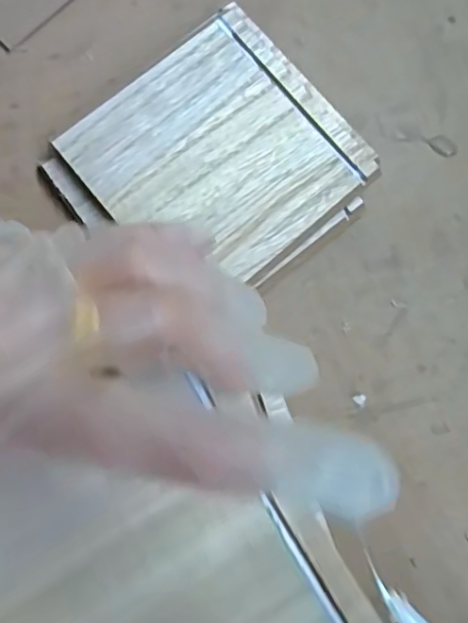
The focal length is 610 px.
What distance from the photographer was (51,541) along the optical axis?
18.4 centimetres

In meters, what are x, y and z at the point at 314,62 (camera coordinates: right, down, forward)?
(0.040, -0.126, 0.300)

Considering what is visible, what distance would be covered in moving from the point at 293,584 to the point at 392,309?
13.9 cm

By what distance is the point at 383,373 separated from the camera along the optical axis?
0.286 metres

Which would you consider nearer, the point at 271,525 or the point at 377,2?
the point at 271,525

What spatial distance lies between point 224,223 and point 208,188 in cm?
1.7

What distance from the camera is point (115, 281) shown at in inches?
6.39

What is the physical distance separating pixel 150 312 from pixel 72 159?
0.132 m

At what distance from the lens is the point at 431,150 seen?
30.3 cm

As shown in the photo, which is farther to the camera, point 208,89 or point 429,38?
point 429,38

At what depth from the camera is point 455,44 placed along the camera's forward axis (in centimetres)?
31.1

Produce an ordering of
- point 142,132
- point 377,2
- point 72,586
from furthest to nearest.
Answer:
point 377,2 → point 142,132 → point 72,586

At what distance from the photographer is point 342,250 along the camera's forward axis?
0.290 m

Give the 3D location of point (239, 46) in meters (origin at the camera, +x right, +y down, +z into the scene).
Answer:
(0.002, -0.126, 0.278)

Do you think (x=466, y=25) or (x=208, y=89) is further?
(x=466, y=25)

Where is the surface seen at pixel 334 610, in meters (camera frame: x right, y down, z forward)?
(0.027, 0.083, 0.193)

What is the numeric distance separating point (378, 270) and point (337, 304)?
0.087 ft

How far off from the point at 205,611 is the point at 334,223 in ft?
0.548

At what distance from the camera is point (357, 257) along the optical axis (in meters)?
0.292

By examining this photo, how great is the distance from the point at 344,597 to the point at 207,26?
0.775ft

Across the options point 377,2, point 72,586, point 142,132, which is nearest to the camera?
point 72,586

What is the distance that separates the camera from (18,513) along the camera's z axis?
0.184 metres

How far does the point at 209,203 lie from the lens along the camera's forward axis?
26.9cm
